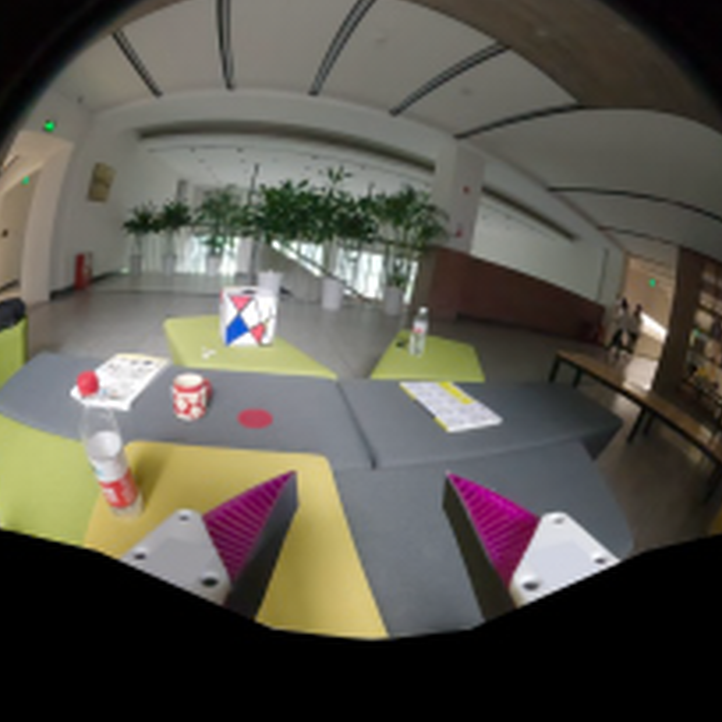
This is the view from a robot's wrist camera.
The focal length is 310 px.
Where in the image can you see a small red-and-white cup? (192, 398)
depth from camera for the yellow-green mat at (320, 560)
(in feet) 1.2 ft
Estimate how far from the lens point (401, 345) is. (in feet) 5.4 ft
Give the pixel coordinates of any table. (401, 461)
